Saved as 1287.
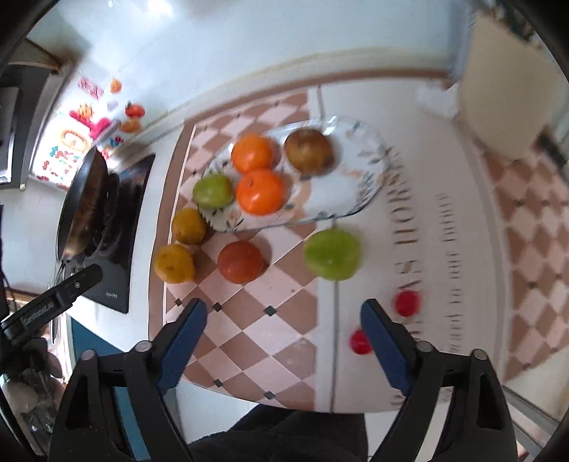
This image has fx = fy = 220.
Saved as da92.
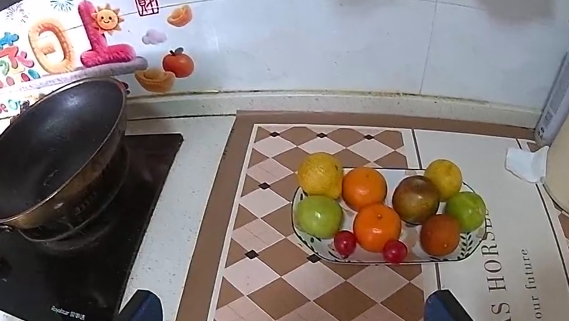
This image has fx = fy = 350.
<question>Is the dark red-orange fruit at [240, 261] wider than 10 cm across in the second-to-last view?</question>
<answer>No.</answer>
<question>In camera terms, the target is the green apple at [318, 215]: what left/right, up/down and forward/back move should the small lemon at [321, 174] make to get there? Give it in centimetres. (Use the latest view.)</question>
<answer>1 cm left; 5 cm down; 2 cm back.</answer>
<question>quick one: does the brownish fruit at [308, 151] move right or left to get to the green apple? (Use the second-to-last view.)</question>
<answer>Left.</answer>
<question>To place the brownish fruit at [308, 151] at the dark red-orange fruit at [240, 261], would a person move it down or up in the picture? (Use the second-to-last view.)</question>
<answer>Down.</answer>
